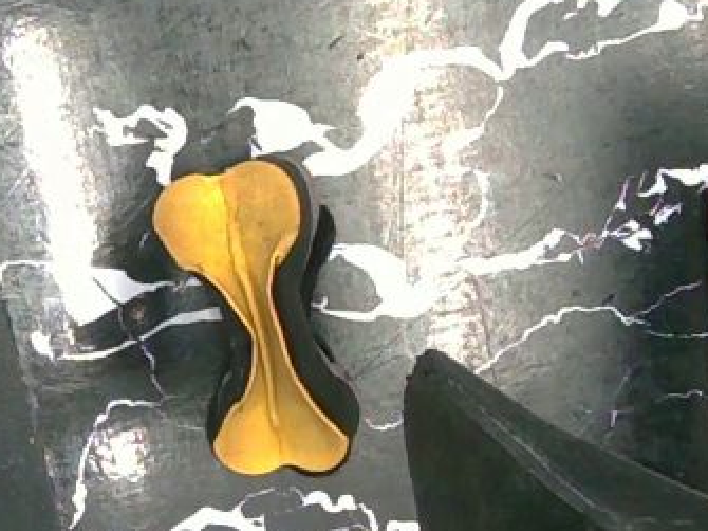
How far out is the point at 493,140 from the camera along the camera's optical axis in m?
0.23

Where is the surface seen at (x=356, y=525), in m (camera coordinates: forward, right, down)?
(0.248, 0.000, 0.069)

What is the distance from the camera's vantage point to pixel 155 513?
0.24 metres

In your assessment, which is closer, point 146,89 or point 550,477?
point 550,477

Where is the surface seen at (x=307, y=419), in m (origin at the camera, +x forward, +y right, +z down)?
(0.210, -0.011, 0.035)

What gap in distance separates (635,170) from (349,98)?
73 mm

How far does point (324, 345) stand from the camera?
9.37 inches

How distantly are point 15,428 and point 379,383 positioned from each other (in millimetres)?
96

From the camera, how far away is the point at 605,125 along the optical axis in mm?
237

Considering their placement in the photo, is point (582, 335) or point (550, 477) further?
point (582, 335)

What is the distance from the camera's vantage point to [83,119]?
0.22 metres

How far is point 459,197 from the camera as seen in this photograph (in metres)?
0.24

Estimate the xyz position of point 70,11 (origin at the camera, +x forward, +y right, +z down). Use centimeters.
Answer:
(21.6, -6.9, -6.2)

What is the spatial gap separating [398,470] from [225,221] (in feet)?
0.28

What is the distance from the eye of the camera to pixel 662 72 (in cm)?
23.6

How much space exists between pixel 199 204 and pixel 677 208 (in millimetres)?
119

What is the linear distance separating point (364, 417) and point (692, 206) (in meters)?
0.10

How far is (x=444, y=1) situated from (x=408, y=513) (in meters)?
0.13

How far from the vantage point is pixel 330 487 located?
24.5cm

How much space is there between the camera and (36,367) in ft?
0.75

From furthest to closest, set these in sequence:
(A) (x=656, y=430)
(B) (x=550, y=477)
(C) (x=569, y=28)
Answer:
(A) (x=656, y=430) → (C) (x=569, y=28) → (B) (x=550, y=477)

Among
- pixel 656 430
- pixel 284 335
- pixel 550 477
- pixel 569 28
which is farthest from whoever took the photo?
pixel 656 430

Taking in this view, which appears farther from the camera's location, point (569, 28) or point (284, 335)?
point (569, 28)
